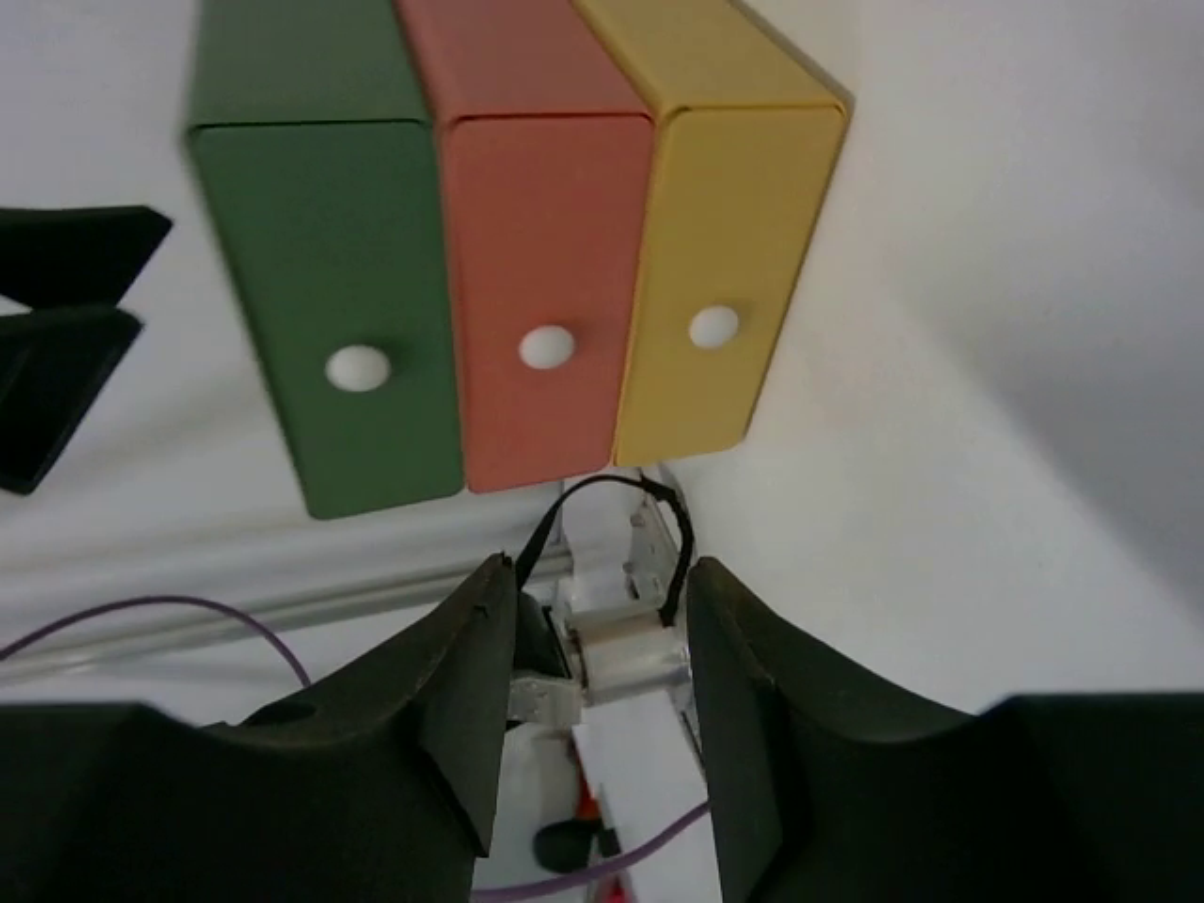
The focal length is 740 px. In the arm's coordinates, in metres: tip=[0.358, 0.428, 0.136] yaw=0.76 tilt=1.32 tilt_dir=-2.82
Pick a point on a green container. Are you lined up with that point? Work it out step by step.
Green container: pixel (311, 140)
Where the gripper would land if lowered vertically: (1149, 479)
Offset right in the image ≈ -0.140 m
Offset up in the image ≈ 0.078 m
Image right, in the arm's axes = (cos(yaw), sin(yaw)) = (cos(0.76), sin(0.76)) = (0.725, 0.689)
Image up, in the arm's axes = (-sin(yaw), cos(yaw)) = (-0.689, 0.725)
Move = offset right × image right + offset up × image up = -0.140 × (0.725, 0.689) + 0.078 × (-0.689, 0.725) = (-0.155, -0.040) m
New position = tip + move = (0.358, 0.428) + (-0.155, -0.040) = (0.203, 0.388) m
Distance to move = √((-0.155)² + (-0.040)²) = 0.160 m
Lined up (within 0.02 m)? 0.160 ≥ 0.02, so no
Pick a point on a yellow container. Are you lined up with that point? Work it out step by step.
Yellow container: pixel (749, 130)
Where the gripper would land if lowered vertically: (1149, 479)
Offset right in the image ≈ -0.137 m
Offset up in the image ≈ 0.079 m
Image right, in the arm's axes = (cos(yaw), sin(yaw)) = (cos(0.76), sin(0.76)) = (0.725, 0.689)
Image up, in the arm's axes = (-sin(yaw), cos(yaw)) = (-0.689, 0.725)
Move = offset right × image right + offset up × image up = -0.137 × (0.725, 0.689) + 0.079 × (-0.689, 0.725) = (-0.154, -0.037) m
New position = tip + move = (0.358, 0.428) + (-0.154, -0.037) = (0.204, 0.391) m
Distance to move = √((-0.154)² + (-0.037)²) = 0.158 m
Lined up (within 0.02 m)? 0.158 ≥ 0.02, so no
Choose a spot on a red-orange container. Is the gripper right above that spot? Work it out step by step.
Red-orange container: pixel (546, 130)
Where the gripper would land if lowered vertically: (1149, 479)
Offset right in the image ≈ -0.141 m
Offset up in the image ≈ 0.080 m
Image right, in the arm's axes = (cos(yaw), sin(yaw)) = (cos(0.76), sin(0.76)) = (0.725, 0.689)
Image up, in the arm's axes = (-sin(yaw), cos(yaw)) = (-0.689, 0.725)
Move = offset right × image right + offset up × image up = -0.141 × (0.725, 0.689) + 0.080 × (-0.689, 0.725) = (-0.157, -0.039) m
New position = tip + move = (0.358, 0.428) + (-0.157, -0.039) = (0.201, 0.389) m
Distance to move = √((-0.157)² + (-0.039)²) = 0.162 m
Lined up (within 0.02 m)? 0.162 ≥ 0.02, so no
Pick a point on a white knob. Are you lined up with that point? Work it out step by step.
White knob: pixel (358, 367)
Where the gripper would land if lowered vertically: (1149, 479)
Offset right in the image ≈ -0.170 m
Offset up in the image ≈ -0.004 m
Image right, in the arm's axes = (cos(yaw), sin(yaw)) = (cos(0.76), sin(0.76)) = (0.725, 0.689)
Image up, in the arm's axes = (-sin(yaw), cos(yaw)) = (-0.689, 0.725)
Move = offset right × image right + offset up × image up = -0.170 × (0.725, 0.689) + (-0.004) × (-0.689, 0.725) = (-0.120, -0.120) m
New position = tip + move = (0.358, 0.428) + (-0.120, -0.120) = (0.238, 0.308) m
Distance to move = √((-0.120)² + (-0.120)²) = 0.170 m
Lined up (within 0.02 m)? 0.170 ≥ 0.02, so no
